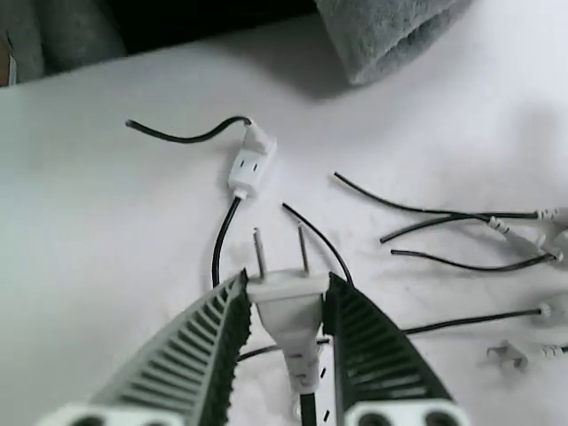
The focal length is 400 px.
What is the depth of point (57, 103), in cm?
37.2
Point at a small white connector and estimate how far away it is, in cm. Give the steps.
Position in the image: (253, 160)
Opposite edges: (240, 197), (264, 131)
Size in the image = sqrt((264 - 240)^2 + (197 - 131)^2) = 70 px
Physical size ≈ 5.7 cm
Depth = focal length * physical size / size in the image = 400 * 5.7 / 70 = 32.6 cm
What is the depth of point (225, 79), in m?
0.37
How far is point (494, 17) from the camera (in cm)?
38.6
